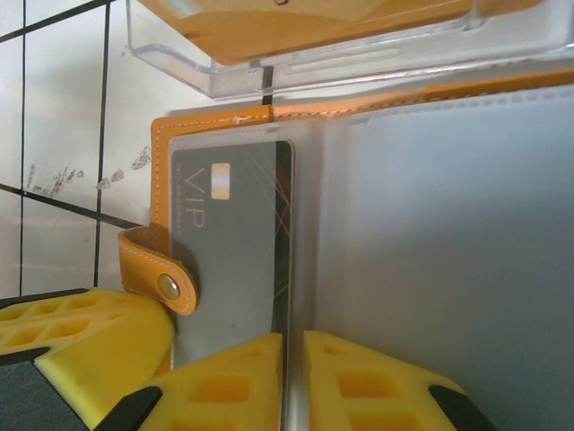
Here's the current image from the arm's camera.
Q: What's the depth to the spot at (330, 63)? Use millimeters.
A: 93 mm
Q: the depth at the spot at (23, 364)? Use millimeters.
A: 94 mm
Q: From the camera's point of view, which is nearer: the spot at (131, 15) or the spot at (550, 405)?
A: the spot at (550, 405)
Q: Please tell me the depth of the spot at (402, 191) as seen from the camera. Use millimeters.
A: 75 mm
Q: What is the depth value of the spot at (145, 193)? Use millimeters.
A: 147 mm
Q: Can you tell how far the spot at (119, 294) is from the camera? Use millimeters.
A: 132 mm
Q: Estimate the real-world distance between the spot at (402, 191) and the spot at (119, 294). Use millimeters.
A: 109 mm
